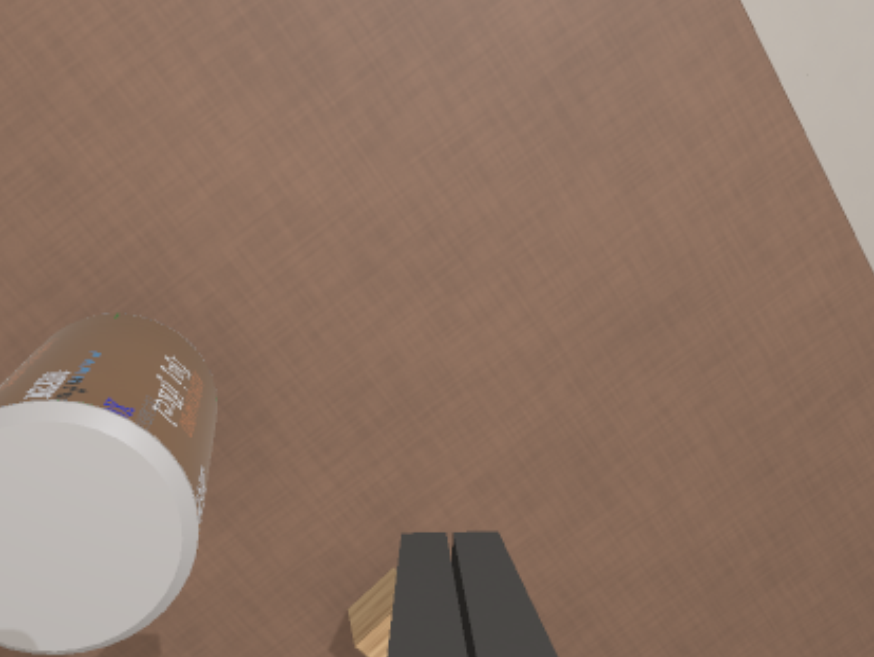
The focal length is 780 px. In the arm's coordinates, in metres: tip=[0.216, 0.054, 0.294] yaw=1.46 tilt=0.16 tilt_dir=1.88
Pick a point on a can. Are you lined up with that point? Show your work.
Can: pixel (70, 491)
Spot straight below the gripper: (331, 295)
Gap right in the image ≈ -0.079 m
Gap up in the image ≈ -0.026 m
Image right, in the arm's axes = (cos(yaw), sin(yaw)) = (cos(1.46), sin(1.46)) = (0.111, 0.994)
Image up, in the arm's axes = (-sin(yaw), cos(yaw)) = (-0.994, 0.111)
Move = gap right * image right + gap up * image up = -0.079 * (0.111, 0.994) + (-0.026) * (-0.994, 0.111) = (0.017, -0.081) m
New position = tip + move = (0.216, 0.054) + (0.017, -0.081) = (0.233, -0.027) m
Length of the move = sqrt(0.017^2 + (-0.081)^2) = 0.083 m
Lined up (within 0.02 m)? 0.083 >= 0.02, so no
